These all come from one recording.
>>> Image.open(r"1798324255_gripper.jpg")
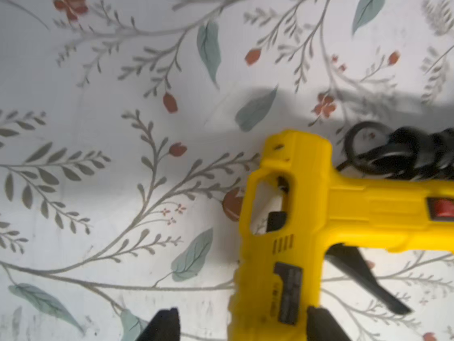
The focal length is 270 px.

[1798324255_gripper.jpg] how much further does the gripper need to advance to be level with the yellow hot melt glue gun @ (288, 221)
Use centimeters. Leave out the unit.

3.5

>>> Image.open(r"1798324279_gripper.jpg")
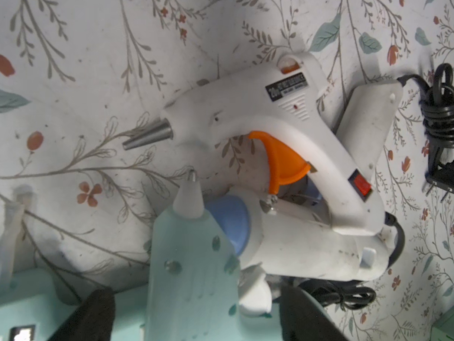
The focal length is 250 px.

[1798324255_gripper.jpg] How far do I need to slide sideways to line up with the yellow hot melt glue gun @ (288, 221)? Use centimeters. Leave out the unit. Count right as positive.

+2.2

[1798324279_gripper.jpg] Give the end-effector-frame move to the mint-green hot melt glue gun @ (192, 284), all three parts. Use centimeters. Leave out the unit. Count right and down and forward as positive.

+0.0, -0.6, +0.2

